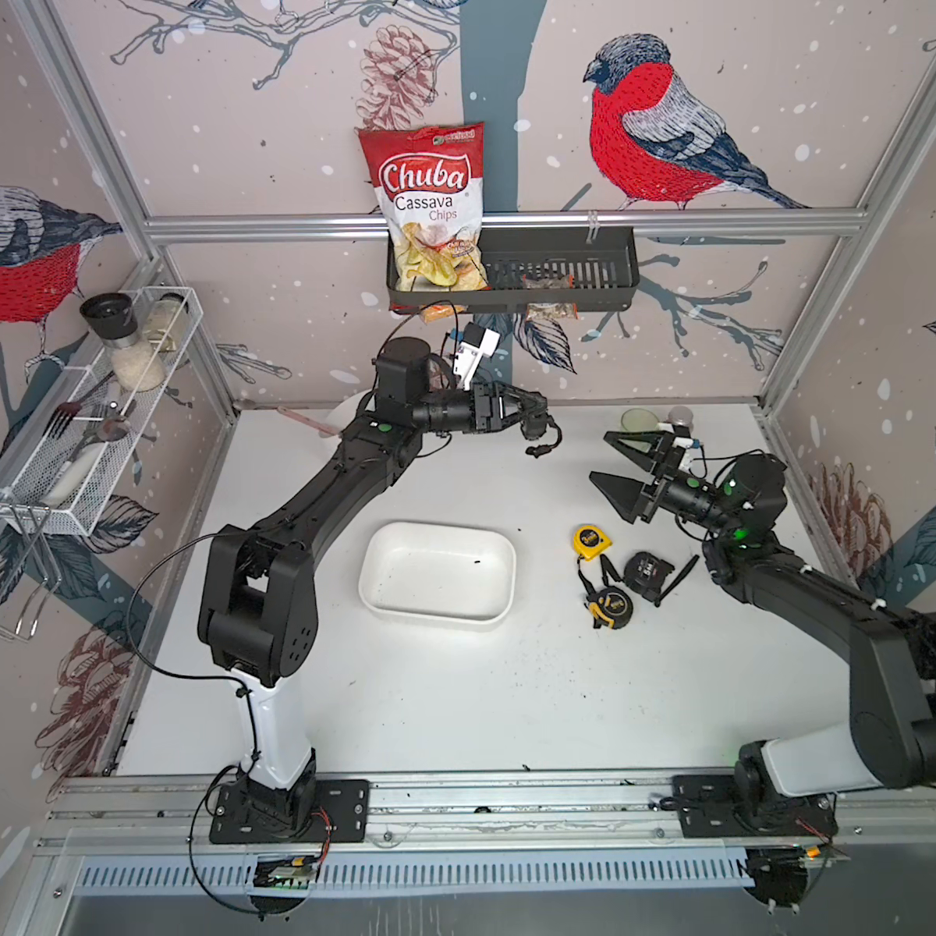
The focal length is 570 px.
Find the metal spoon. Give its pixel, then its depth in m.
(109, 428), 0.719 m
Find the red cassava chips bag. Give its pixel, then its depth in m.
(430, 175), 0.829 m
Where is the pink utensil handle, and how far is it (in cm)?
(298, 416), 102.4 cm
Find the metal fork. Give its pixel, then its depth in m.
(66, 413), 0.720 m
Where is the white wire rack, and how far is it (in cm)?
(64, 474), 70.3 cm
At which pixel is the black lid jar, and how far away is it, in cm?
(136, 367), 79.2 cm
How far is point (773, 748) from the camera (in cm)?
64.1
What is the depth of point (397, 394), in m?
0.683
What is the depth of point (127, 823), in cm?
74.7
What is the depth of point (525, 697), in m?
0.848
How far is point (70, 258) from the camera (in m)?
0.816
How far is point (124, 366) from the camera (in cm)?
79.3
